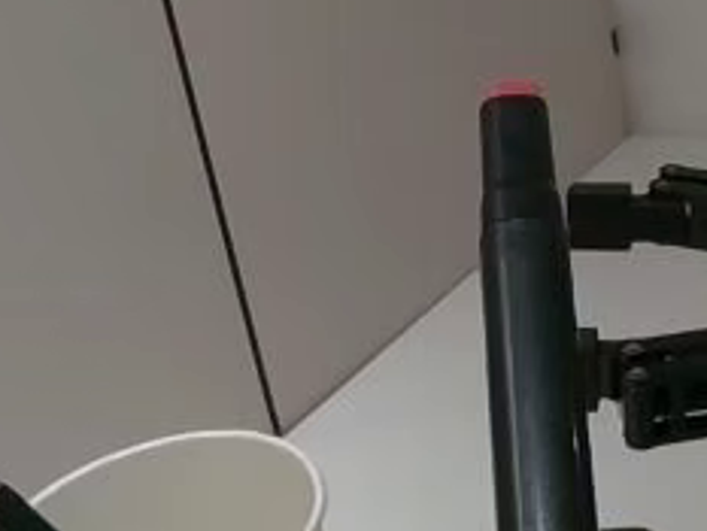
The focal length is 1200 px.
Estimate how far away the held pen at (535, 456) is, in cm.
16.6
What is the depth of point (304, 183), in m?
0.57
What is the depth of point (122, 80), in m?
0.47
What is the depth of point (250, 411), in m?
0.55
